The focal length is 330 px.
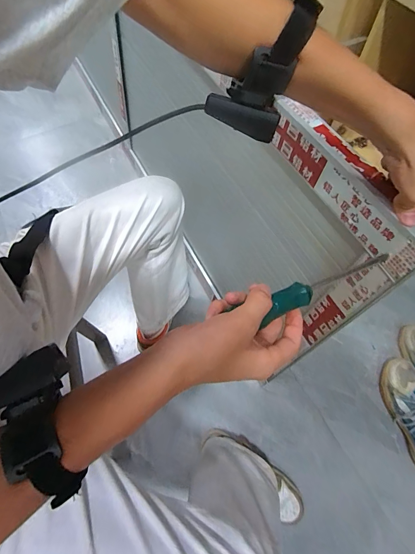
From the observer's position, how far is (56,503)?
24.4cm

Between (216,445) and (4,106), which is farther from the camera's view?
(4,106)

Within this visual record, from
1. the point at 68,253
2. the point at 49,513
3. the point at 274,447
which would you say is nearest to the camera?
the point at 49,513

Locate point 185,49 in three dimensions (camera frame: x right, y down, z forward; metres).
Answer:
(-0.019, -0.199, 0.263)

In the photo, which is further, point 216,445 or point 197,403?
point 197,403

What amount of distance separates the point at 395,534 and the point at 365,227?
796 mm

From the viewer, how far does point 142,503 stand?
0.407 m

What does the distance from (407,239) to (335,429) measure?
682 millimetres

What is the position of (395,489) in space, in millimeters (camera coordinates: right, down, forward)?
(442, 490, 827)

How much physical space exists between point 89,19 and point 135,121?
84.5 cm

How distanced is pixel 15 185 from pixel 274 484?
124.2 cm

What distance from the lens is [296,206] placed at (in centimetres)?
49.6

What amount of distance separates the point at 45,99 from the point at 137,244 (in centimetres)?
114.8

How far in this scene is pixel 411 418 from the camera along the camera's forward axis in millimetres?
838

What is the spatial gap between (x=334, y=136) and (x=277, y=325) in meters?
0.242

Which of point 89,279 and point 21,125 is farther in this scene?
point 21,125

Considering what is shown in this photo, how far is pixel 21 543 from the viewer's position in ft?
1.157

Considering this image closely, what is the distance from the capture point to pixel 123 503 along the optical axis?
1.312ft

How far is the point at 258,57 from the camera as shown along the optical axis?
0.235m

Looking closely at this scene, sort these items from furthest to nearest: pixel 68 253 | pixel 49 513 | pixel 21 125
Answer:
pixel 21 125, pixel 68 253, pixel 49 513

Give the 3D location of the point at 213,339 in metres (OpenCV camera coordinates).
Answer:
(0.005, 0.048, 0.269)

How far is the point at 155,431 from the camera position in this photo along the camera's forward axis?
0.867 metres

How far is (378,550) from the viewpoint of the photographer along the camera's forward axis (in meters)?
0.788
